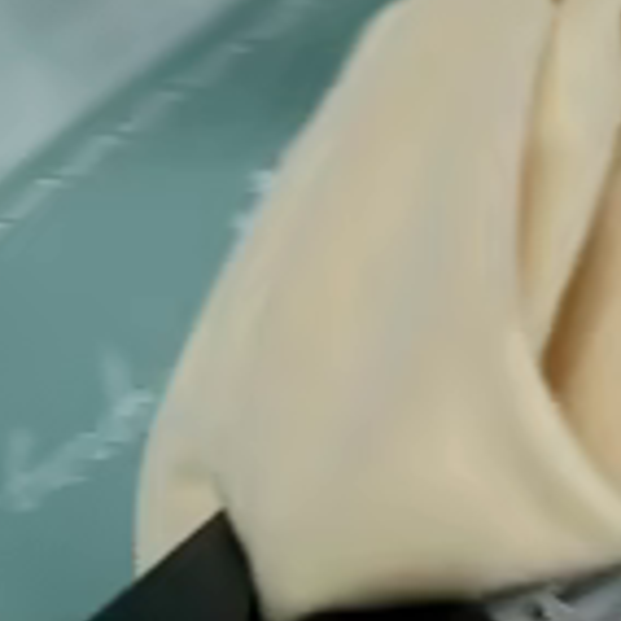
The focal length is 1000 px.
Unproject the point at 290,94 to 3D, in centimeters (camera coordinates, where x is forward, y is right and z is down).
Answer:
(47.8, -0.9, -10.3)

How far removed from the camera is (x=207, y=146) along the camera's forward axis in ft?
1.611

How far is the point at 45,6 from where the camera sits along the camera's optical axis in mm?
490

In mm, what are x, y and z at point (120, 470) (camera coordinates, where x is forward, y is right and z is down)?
(537, -103, 86)

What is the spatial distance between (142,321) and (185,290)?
0.096 ft

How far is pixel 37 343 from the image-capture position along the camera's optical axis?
528 millimetres

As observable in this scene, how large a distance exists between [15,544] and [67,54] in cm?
27.0

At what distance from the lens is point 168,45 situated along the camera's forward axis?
484 mm

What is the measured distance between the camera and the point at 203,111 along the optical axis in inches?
19.21

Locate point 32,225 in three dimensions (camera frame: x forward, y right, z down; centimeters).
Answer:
(51.5, -14.4, -4.4)

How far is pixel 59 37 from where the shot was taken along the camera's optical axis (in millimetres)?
492

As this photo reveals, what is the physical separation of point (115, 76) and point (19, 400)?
0.181m

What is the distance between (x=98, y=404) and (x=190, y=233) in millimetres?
107

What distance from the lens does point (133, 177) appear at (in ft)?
1.640

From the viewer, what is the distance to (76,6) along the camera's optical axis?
0.488 m

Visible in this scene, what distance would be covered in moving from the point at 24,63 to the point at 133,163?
75mm

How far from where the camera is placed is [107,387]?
52.7cm

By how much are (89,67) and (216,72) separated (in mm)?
65
